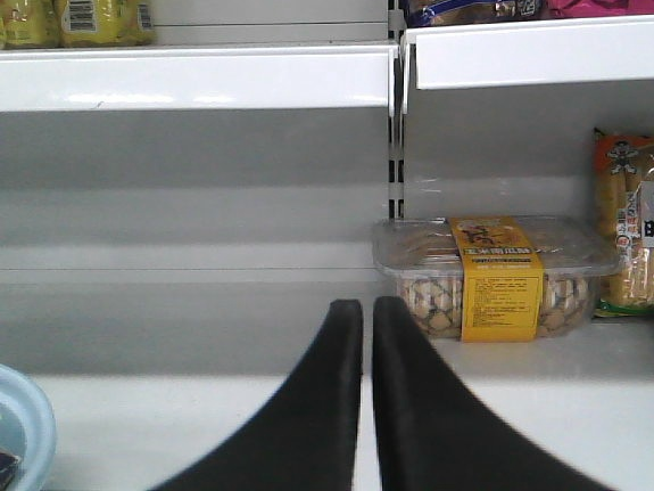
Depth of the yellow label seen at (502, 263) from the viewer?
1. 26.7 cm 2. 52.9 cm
2
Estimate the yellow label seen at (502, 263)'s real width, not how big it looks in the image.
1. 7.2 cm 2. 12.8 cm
1
